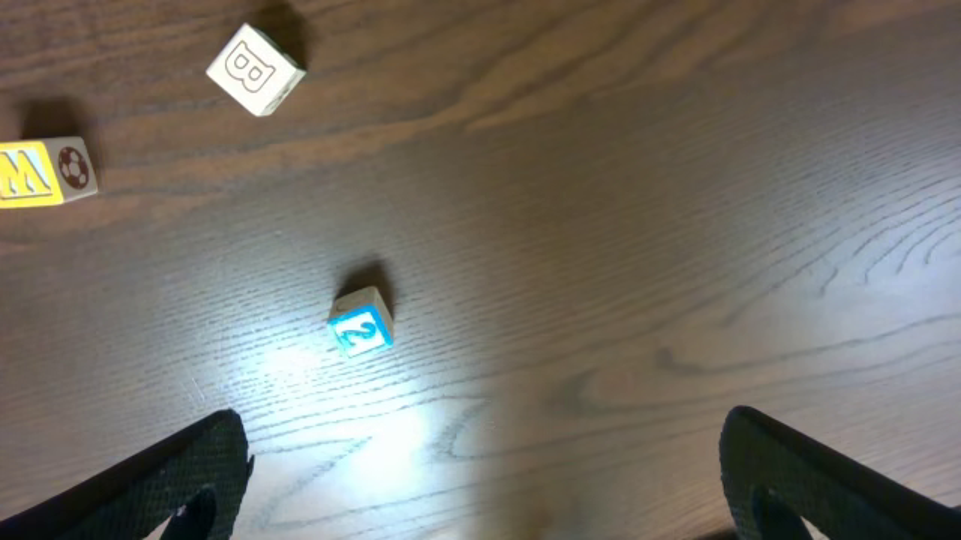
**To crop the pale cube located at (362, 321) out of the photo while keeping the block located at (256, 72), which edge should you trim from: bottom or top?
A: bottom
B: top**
A

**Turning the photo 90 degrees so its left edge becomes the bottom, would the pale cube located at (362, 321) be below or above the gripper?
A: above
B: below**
B

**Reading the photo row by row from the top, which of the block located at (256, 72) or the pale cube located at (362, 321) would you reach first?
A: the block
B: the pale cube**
A

